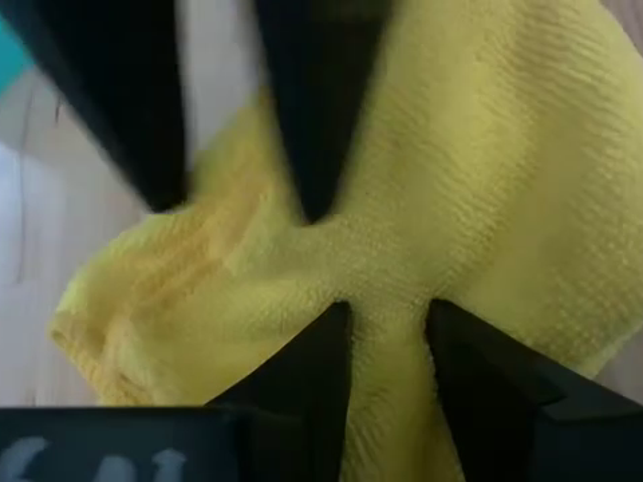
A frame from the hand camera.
Left or right of the gripper: the yellow towel @ (x=553, y=181)? Answer: Right, judging by the image.
